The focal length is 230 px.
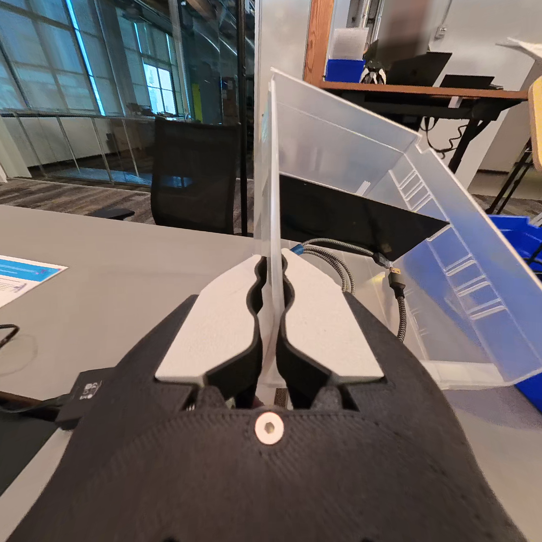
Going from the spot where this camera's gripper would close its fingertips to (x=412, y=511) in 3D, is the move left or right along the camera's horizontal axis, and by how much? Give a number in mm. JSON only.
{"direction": "right", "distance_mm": 24}

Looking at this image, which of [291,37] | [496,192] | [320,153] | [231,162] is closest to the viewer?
[320,153]

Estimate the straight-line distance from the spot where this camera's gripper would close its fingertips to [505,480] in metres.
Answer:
0.387

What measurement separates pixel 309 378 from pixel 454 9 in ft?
17.100

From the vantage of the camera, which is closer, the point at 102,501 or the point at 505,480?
the point at 102,501

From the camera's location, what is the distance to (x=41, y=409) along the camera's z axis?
0.319m

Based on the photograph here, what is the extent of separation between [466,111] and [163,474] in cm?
199.9

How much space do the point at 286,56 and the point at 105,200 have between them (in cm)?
310.4

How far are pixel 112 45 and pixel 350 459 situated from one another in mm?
7305

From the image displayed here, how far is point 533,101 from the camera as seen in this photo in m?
0.430

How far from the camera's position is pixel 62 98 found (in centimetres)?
417.3

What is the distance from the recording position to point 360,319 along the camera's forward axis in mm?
81

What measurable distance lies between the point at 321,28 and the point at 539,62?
2276 mm

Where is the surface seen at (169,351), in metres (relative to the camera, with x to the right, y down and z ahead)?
(-0.031, 0.025, 0.070)

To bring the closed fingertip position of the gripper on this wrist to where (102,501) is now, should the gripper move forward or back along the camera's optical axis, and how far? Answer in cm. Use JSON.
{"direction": "back", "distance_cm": 10.3}

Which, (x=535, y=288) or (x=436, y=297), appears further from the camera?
(x=436, y=297)

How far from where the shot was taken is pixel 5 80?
3.429 m

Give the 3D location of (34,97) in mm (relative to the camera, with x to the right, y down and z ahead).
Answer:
(-3939, -2895, 3789)

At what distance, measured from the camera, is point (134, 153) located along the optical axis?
4518 millimetres

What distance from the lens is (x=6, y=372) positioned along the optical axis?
1.137 feet

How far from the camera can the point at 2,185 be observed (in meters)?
3.152

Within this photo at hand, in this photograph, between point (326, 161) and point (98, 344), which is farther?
point (98, 344)

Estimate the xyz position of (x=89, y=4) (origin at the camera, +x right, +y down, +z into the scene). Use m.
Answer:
(-3.417, -5.007, 4.271)

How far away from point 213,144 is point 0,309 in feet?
2.609

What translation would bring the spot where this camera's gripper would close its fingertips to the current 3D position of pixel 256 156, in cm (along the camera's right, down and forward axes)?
(-1.7, -12.0, 11.6)

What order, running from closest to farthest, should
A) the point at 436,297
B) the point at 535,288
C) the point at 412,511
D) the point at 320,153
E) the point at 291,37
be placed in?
the point at 412,511
the point at 535,288
the point at 436,297
the point at 320,153
the point at 291,37

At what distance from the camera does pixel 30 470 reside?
0.845ft
